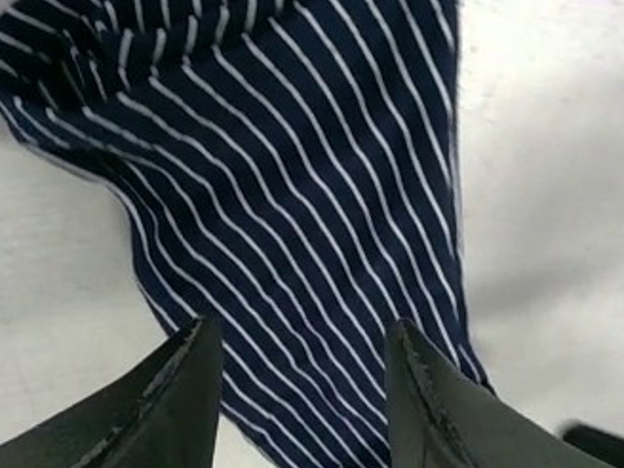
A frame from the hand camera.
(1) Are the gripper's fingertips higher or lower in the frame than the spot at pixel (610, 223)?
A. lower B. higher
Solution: A
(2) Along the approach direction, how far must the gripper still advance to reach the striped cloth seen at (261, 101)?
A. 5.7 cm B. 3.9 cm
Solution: A
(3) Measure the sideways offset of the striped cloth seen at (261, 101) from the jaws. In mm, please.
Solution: 12 mm left
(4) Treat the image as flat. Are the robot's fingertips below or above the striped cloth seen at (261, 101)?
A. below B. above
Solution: A
